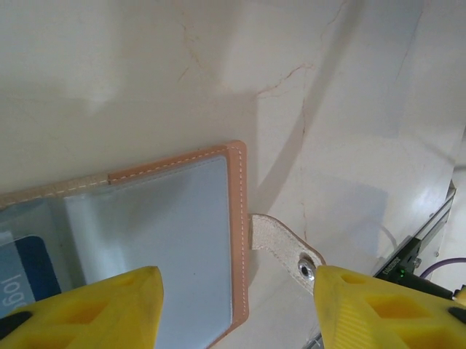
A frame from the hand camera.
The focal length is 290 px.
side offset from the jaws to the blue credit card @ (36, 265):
left: 56 millimeters
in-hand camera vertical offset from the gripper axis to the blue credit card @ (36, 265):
up: 15 millimeters
